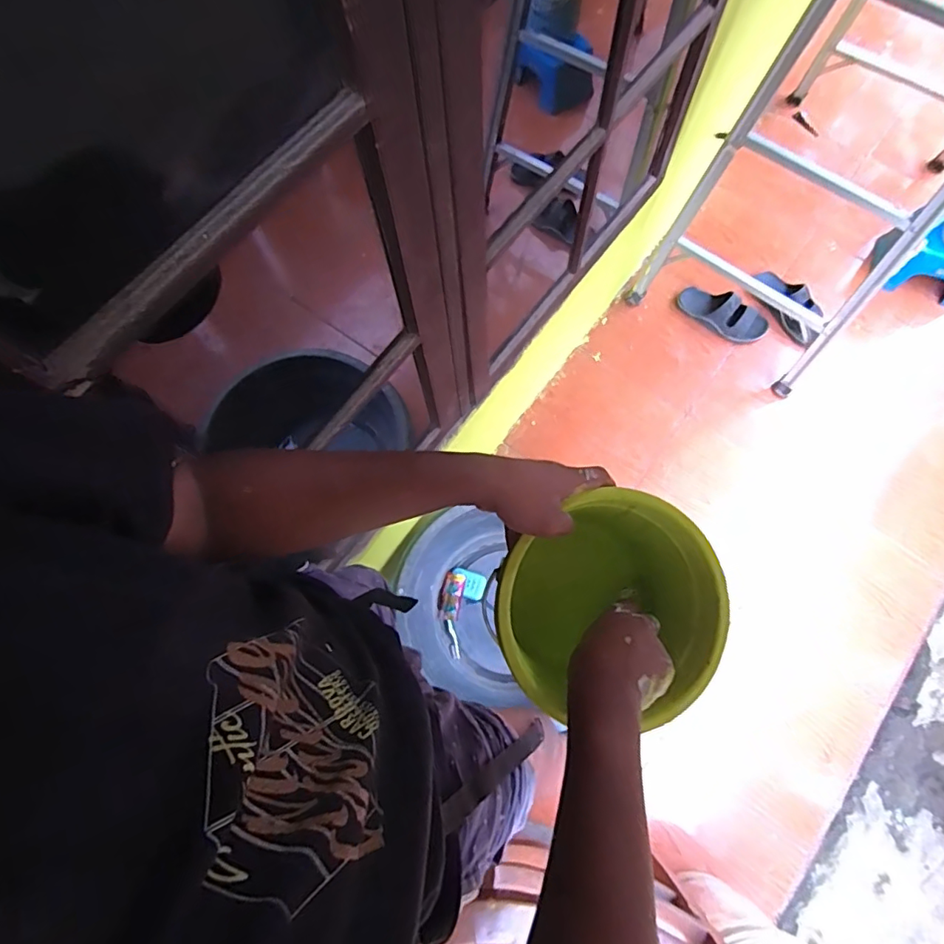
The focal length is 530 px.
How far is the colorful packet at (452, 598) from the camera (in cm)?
140.2
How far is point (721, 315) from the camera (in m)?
1.592
